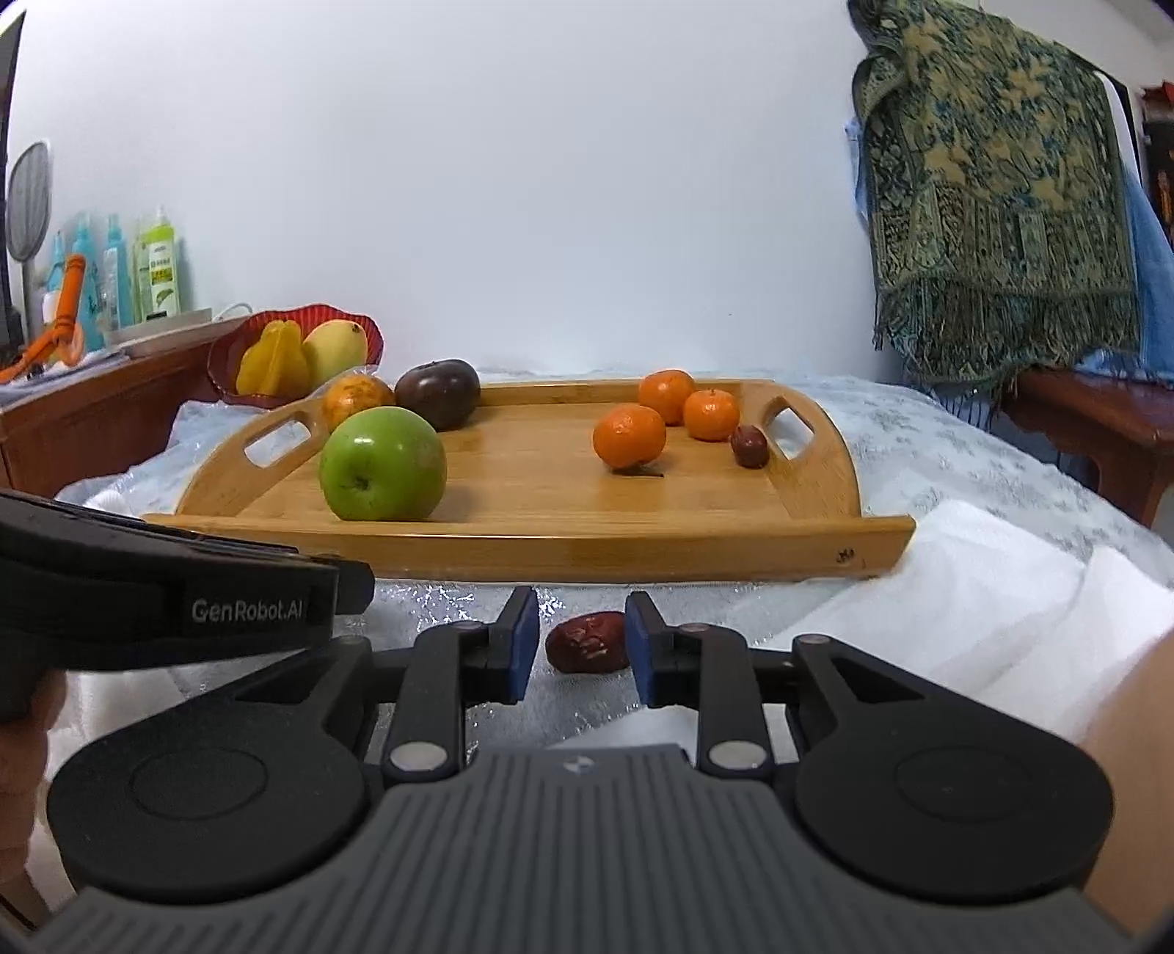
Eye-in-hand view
The span of the smaller tangerine at (711, 412) from edge to edge is 0.036 metres.
The distance separating the wooden tray at (532, 508) and the smaller tangerine at (711, 412) is roughly 0.137 metres.
From the viewpoint of this photo, the wooden tray at (532, 508) is 0.270 metres away.
The estimated distance from the red date at (585, 643) to the red bowl at (226, 356) is 0.613 metres.
The scene depth at the smaller tangerine at (711, 412) is 0.338 metres.
